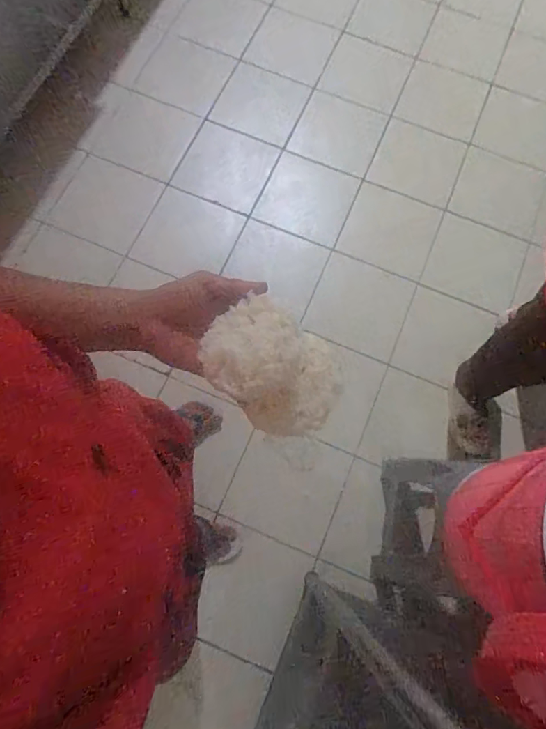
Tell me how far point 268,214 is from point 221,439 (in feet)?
2.46

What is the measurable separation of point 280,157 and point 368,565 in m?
1.25

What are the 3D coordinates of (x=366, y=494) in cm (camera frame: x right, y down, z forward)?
(27.0, 37.4, 140.9)

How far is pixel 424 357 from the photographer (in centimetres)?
150.2

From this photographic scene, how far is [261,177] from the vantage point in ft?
5.24

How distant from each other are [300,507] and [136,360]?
651 mm

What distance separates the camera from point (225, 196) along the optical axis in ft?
5.37

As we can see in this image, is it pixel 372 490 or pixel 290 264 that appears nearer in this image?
pixel 372 490

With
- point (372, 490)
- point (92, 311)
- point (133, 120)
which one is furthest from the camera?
point (133, 120)

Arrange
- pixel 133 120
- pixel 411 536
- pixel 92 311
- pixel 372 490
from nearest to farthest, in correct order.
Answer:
pixel 92 311 < pixel 411 536 < pixel 372 490 < pixel 133 120

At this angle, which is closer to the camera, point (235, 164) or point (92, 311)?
point (92, 311)

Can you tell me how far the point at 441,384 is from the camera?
1.48m

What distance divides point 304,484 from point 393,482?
0.26 metres

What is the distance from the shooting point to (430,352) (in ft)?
4.85

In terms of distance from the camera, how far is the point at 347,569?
4.346 ft

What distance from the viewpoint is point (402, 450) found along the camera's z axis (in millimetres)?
1490

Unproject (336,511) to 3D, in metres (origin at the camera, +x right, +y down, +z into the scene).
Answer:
(0.183, 0.425, 1.417)

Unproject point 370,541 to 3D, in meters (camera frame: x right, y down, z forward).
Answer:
(0.271, 0.492, 1.357)

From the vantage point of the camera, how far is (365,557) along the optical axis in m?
1.34

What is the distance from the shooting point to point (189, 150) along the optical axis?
1597mm

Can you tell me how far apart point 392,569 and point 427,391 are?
0.53 metres

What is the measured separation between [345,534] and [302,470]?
0.711 ft
